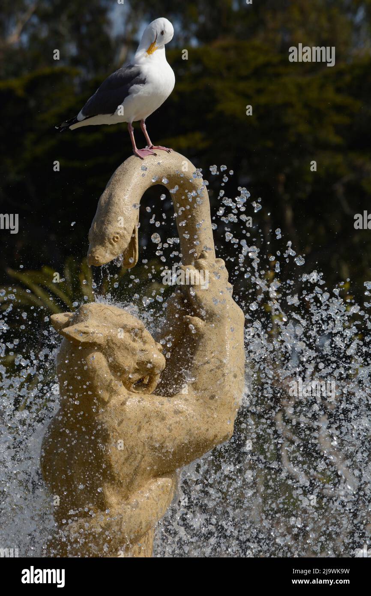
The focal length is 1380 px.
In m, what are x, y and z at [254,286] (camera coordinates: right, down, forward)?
(0.88, -0.15, 17.53)

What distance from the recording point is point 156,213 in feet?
68.9

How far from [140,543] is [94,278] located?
1145 cm

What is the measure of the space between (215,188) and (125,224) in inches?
599

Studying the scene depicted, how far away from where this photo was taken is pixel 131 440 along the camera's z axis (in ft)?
17.9

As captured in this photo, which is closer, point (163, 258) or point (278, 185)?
point (163, 258)

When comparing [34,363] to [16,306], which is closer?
[34,363]

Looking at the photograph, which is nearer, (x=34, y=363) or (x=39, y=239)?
(x=34, y=363)

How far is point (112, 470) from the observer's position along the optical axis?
5.42 meters

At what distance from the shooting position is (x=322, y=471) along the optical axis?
12359 mm

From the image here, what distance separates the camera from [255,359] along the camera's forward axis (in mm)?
9156

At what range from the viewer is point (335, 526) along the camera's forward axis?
367 inches

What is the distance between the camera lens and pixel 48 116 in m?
22.9

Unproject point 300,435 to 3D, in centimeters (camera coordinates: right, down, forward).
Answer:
(105, 125, 1256)

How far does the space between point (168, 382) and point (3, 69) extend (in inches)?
874

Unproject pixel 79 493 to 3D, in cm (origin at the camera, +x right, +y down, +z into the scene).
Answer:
(-42, 78, 548)

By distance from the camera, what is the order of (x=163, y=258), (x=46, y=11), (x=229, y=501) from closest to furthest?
(x=163, y=258)
(x=229, y=501)
(x=46, y=11)

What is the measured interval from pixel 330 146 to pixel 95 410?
52.9ft

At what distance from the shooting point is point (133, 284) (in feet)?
51.8

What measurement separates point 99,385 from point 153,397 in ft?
1.55

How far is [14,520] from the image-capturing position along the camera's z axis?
6.58 m

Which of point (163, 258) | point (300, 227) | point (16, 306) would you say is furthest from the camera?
point (300, 227)
